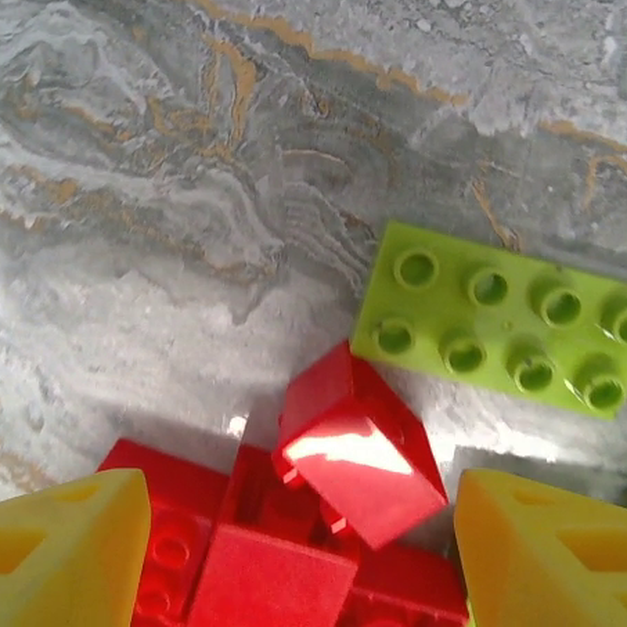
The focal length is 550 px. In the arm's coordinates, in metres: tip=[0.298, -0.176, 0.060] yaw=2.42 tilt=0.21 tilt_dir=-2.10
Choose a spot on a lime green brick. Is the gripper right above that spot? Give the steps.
Lime green brick: at (510, 321)
Where the gripper would land: (303, 457)
Gap right in the image ≈ 0.044 m
Gap up in the image ≈ 0.023 m
Image right, in the arm's axes = (cos(yaw), sin(yaw)) = (cos(2.42), sin(2.42)) = (-0.751, 0.661)
Image up, in the arm's axes = (-sin(yaw), cos(yaw)) = (-0.661, -0.751)
Move = gap right × image right + gap up × image up = 0.044 × (-0.751, 0.661) + 0.023 × (-0.661, -0.751) = (-0.048, 0.012) m
New position = tip + move = (0.298, -0.176) + (-0.048, 0.012) = (0.250, -0.164) m
Length of the move = √((-0.048)² + 0.012²) = 0.049 m
Lined up (within 0.02 m)? 0.049 ≥ 0.02, so no
